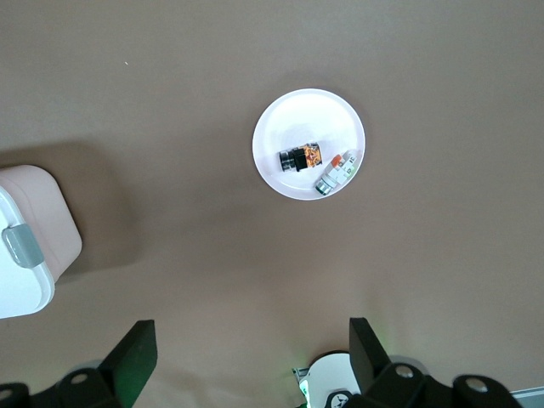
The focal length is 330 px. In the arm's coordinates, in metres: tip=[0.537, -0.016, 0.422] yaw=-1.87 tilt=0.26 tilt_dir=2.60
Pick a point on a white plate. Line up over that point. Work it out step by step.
White plate: pixel (307, 115)
Where the gripper would land: (280, 149)
Gap right in the picture ~ 0.043 m
Gap up in the picture ~ 0.056 m
Picture right, in the arm's axes = (cos(yaw), sin(yaw)) = (cos(-1.87), sin(-1.87)) = (-0.295, -0.956)
Picture up, in the arm's axes = (-sin(yaw), cos(yaw)) = (0.956, -0.295)
Move = gap right * picture right + gap up * picture up = 0.043 * (-0.295, -0.956) + 0.056 * (0.956, -0.295) = (0.041, -0.058) m
Target = tip + move = (0.537, -0.016) + (0.041, -0.058) = (0.578, -0.074) m
Distance to move = sqrt(0.041**2 + (-0.058)**2) = 0.071 m
Already lined up (within 0.02 m)? 0.071 >= 0.02, so no
